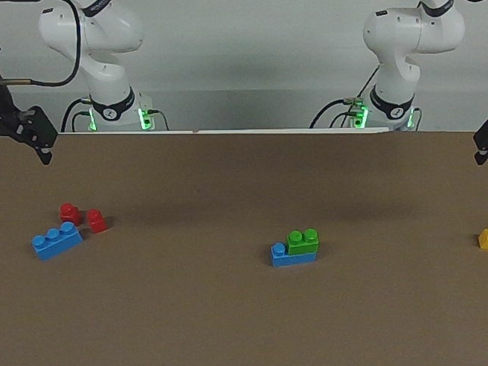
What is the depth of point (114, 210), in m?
1.086
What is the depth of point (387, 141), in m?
1.232
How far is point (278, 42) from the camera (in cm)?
173.5
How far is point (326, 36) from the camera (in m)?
1.725
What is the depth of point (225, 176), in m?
1.154
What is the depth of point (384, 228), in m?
1.074
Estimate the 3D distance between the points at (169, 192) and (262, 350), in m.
0.457
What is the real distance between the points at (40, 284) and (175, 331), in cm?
31.2
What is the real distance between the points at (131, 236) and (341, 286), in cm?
48.5
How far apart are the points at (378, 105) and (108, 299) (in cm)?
90.7
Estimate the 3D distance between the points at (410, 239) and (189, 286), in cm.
51.2
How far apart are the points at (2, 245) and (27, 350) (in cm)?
27.2
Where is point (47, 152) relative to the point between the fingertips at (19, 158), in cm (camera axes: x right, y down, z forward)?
5.5, -0.6, -2.3
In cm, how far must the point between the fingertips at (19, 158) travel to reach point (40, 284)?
34.9
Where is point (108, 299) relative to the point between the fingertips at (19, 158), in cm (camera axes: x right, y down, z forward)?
6.7, 26.3, 23.0
